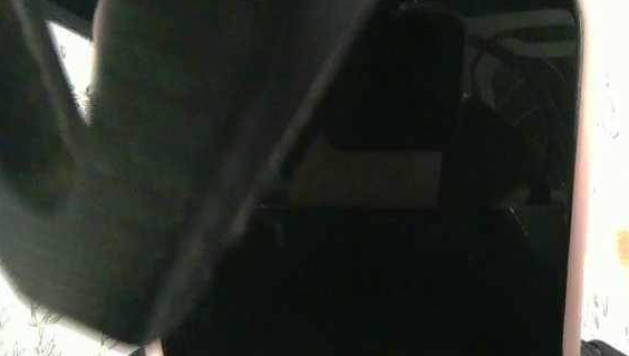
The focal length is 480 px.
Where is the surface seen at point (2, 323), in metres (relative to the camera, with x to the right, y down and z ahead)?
(-0.109, 0.051, 0.176)

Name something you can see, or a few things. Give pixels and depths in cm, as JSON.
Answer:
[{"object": "phone", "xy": [390, 299], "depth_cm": 7.7}]

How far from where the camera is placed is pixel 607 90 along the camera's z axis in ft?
1.388

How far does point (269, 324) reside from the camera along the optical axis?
3.14 inches

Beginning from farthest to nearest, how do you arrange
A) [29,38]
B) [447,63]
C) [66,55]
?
[66,55] > [447,63] > [29,38]

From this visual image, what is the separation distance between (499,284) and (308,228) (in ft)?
0.106

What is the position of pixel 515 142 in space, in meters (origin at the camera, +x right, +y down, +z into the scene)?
(0.031, -0.005, 0.071)

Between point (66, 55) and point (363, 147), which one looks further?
point (66, 55)

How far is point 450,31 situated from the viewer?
6.9cm

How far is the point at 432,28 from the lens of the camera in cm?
6.9

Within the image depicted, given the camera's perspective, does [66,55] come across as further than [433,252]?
Yes

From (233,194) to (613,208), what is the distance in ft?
1.467

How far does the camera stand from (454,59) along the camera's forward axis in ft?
0.227

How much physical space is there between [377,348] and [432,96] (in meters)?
0.043

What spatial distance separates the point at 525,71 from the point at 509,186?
0.057 ft

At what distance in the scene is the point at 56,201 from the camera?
48 millimetres

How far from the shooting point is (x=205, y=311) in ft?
0.264

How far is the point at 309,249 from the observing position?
0.077 metres
